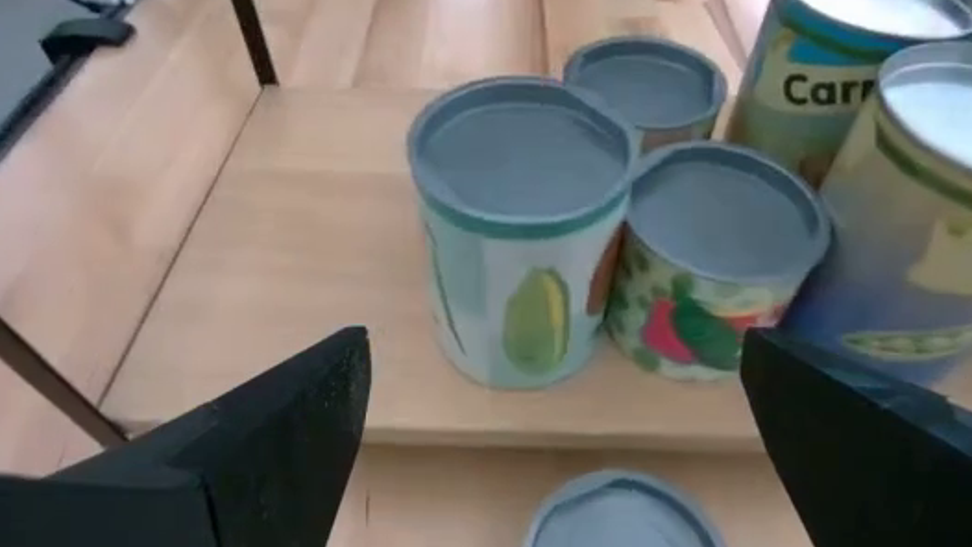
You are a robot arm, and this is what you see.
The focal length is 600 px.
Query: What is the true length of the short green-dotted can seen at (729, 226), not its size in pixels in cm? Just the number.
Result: 8.2
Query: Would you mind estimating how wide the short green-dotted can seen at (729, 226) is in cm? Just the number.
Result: 5.2
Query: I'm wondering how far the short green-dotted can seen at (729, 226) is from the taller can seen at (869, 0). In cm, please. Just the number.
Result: 9.5
